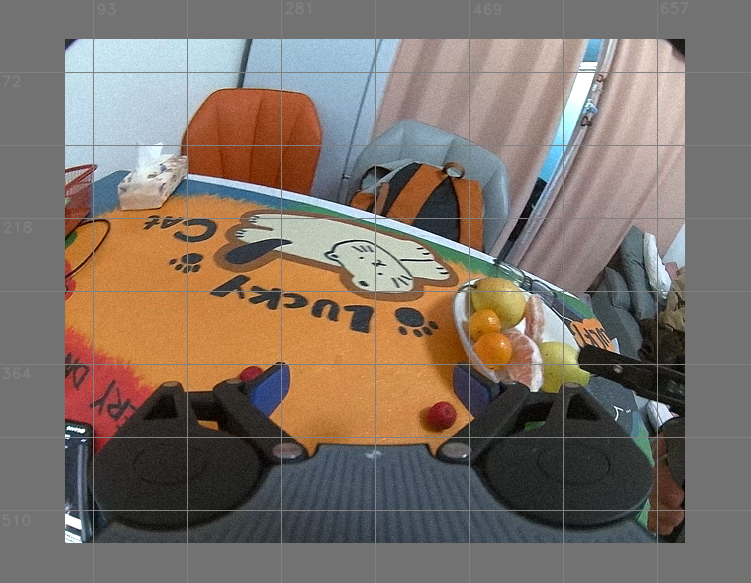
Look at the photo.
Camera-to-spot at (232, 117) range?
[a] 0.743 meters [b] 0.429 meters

a

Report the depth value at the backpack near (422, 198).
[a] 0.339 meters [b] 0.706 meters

b

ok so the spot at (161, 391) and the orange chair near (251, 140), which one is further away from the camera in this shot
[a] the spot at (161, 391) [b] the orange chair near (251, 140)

b

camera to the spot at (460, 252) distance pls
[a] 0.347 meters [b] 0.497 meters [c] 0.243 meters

b

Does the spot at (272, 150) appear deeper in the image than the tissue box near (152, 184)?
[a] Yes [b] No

a

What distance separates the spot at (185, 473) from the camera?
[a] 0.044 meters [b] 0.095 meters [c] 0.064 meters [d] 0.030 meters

a

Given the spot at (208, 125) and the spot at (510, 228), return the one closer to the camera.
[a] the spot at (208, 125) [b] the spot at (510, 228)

a

